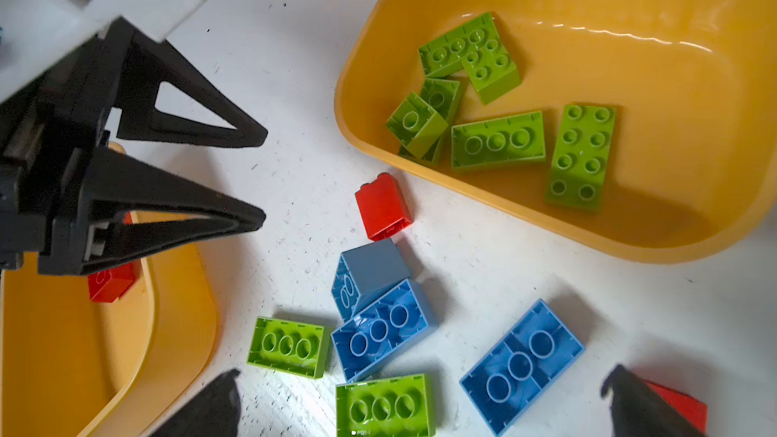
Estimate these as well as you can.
<question>Which of these two is farther away from the gripper's fingertips: the blue brick at pixel <540, 348> or the green lego at pixel <381, 408>? Answer in JSON.</question>
<answer>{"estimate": "green lego"}</answer>
<question>Pick the one closer to the gripper's fingertips: the blue lego at pixel <370, 270> or the red lego at pixel <381, 205>? Answer in JSON.</question>
<answer>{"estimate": "blue lego"}</answer>
